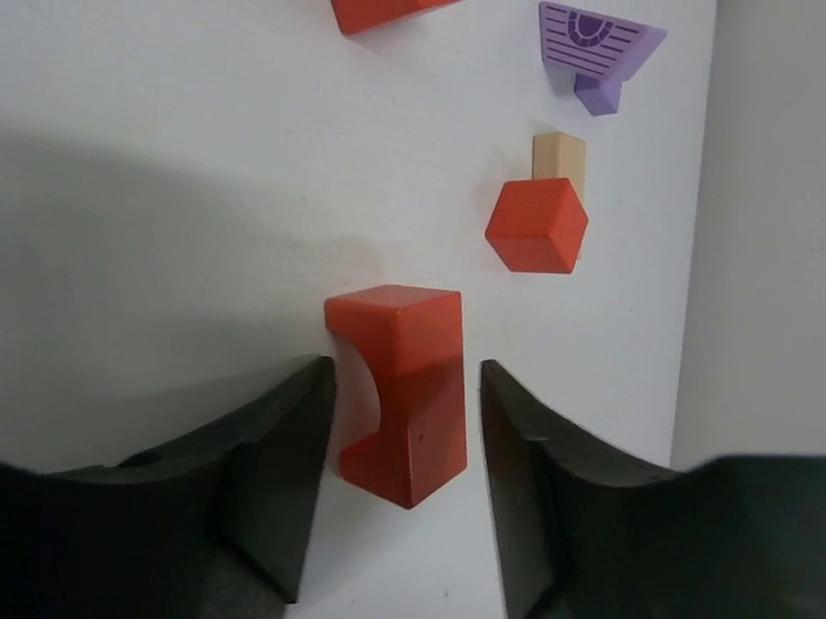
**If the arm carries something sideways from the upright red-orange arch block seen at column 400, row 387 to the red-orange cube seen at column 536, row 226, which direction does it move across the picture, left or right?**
right

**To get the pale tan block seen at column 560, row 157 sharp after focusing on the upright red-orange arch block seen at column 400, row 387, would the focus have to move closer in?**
no

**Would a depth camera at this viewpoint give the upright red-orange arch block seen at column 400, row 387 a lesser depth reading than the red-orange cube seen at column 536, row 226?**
yes

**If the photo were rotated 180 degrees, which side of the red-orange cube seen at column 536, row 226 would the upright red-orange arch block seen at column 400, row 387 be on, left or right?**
right

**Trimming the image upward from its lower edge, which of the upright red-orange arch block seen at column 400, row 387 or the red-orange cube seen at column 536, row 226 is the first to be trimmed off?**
the upright red-orange arch block

